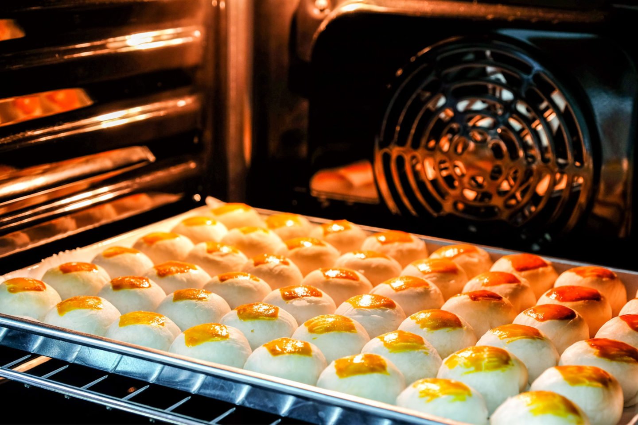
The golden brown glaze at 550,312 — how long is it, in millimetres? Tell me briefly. The object referred to as the golden brown glaze at 550,312 is roughly 34 millimeters long.
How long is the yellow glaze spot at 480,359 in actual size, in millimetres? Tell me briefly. A ruler laid along the yellow glaze spot at 480,359 would read about 40 millimeters.
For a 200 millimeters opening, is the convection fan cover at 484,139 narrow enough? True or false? true
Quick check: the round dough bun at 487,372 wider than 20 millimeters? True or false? true
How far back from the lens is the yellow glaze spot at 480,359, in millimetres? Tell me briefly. The yellow glaze spot at 480,359 appears at a camera distance of 681 millimeters.
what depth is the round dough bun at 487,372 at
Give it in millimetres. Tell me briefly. The camera sees the round dough bun at 487,372 at a depth of 672 millimeters.
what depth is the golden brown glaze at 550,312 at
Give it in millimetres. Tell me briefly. The distance between the lens and the golden brown glaze at 550,312 is 755 millimeters.
